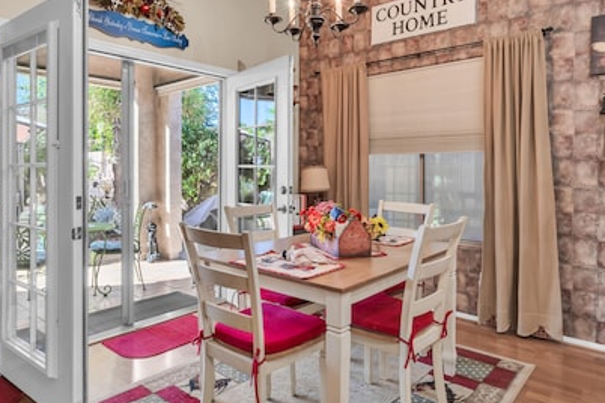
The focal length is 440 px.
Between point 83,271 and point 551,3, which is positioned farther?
point 551,3

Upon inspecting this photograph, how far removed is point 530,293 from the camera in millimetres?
3498

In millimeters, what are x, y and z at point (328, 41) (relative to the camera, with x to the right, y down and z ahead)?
(271, -1709, 4532)

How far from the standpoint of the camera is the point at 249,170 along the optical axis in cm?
395

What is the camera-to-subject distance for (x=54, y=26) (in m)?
2.02

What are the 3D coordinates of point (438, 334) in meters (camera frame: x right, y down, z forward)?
(0.68, 0.66, 2.35)

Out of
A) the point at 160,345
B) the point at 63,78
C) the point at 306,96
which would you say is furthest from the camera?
the point at 306,96

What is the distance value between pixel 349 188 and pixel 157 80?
296 cm

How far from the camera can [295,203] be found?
384 centimetres

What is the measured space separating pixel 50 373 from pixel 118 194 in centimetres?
169

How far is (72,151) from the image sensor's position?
2003 mm

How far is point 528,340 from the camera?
3511 millimetres

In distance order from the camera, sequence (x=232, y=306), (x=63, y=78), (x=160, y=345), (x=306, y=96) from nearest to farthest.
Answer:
(x=63, y=78), (x=160, y=345), (x=232, y=306), (x=306, y=96)

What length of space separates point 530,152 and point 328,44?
2233 mm

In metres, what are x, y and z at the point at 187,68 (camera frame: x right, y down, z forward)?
(-0.99, -1.14, 3.60)

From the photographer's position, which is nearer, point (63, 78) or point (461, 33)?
point (63, 78)

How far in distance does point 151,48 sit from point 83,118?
4.94 ft

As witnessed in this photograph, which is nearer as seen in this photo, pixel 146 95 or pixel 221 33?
pixel 221 33

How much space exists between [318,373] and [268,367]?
3.44 ft

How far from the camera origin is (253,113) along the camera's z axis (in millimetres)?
3869

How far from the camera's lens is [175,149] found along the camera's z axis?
18.6 feet

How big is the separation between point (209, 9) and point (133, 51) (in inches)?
36.3

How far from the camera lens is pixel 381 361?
111 inches
